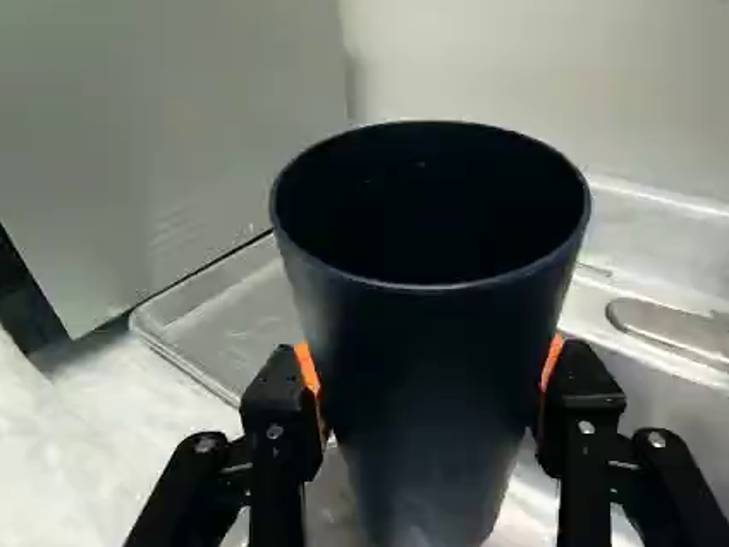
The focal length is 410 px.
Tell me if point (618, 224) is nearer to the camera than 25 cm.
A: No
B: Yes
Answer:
A
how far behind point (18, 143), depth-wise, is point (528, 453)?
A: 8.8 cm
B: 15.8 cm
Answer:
B
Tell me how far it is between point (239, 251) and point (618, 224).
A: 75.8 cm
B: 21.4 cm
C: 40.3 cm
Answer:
C
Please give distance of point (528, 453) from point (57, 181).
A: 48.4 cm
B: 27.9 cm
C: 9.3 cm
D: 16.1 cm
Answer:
A
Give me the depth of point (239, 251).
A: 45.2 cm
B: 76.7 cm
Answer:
A
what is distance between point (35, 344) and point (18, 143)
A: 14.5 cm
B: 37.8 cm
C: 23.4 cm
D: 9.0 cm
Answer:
A
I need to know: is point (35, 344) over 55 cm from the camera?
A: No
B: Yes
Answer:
A
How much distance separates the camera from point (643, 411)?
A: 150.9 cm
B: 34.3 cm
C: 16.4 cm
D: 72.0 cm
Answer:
B
